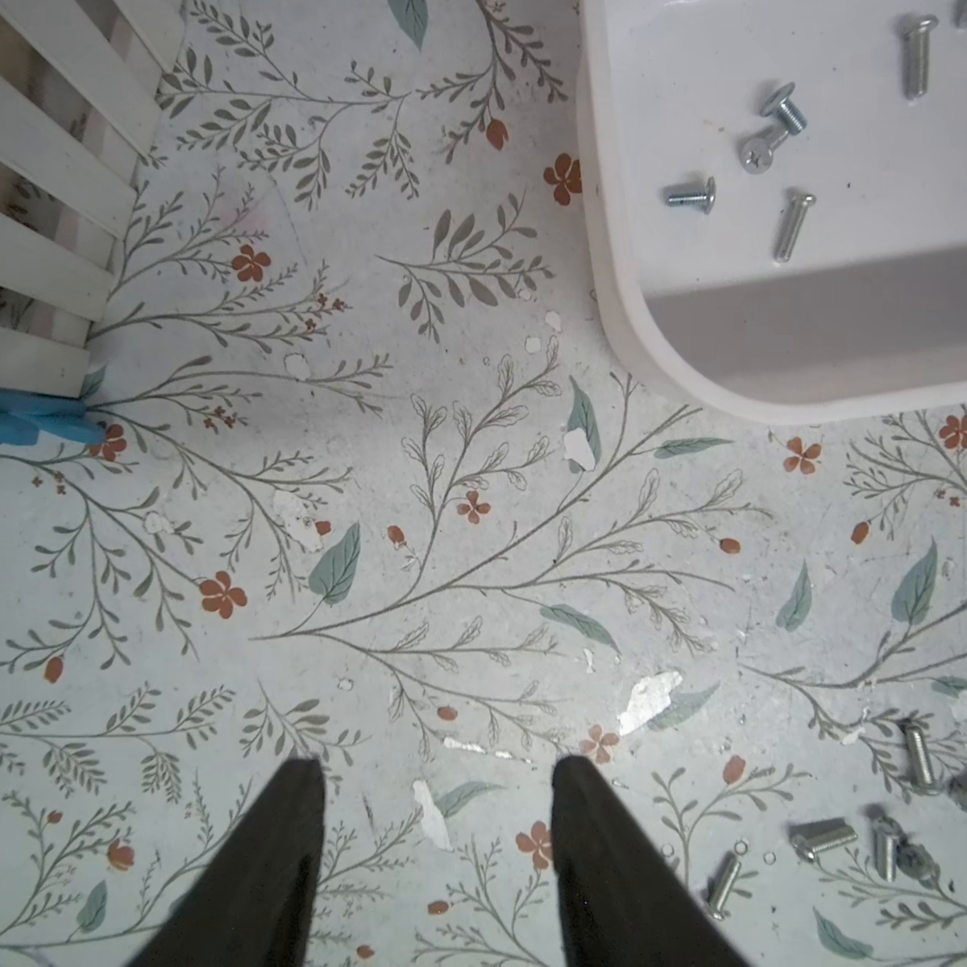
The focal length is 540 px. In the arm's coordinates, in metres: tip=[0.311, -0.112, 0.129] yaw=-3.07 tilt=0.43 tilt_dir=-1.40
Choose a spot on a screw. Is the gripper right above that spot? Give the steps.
Screw: pixel (915, 38)
Where the gripper would land: (467, 601)
Gap right in the picture ≈ 0.159 m
Gap up in the picture ≈ 0.192 m
Picture right, in the arm's axes = (cos(yaw), sin(yaw)) = (cos(-3.07), sin(-3.07)) = (-0.997, -0.072)
Picture up, in the arm's axes = (-sin(yaw), cos(yaw)) = (0.072, -0.997)
Move = gap right × picture right + gap up × picture up = 0.159 × (-0.997, -0.072) + 0.192 × (0.072, -0.997) = (-0.145, -0.203) m
Target = tip + move = (0.311, -0.112) + (-0.145, -0.203) = (0.166, -0.315) m
Distance to move = √((-0.145)² + (-0.203)²) = 0.249 m
Lined up (within 0.02 m)? 0.249 ≥ 0.02, so no
